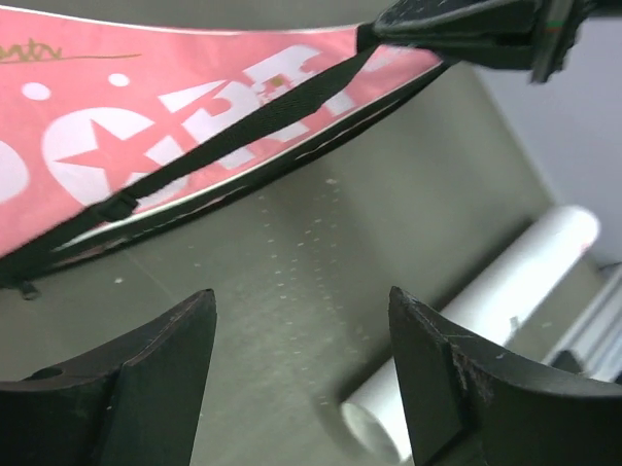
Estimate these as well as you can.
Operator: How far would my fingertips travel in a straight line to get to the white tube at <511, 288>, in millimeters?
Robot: 343 millimeters.
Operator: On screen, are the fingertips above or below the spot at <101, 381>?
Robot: Above.
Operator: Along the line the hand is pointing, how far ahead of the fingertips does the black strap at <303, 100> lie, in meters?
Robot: 0.115 meters.
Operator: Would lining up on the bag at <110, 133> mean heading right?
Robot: No.
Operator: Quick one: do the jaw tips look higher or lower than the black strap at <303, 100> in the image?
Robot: Lower.
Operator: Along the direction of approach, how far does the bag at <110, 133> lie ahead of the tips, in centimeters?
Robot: 20.1 centimeters.
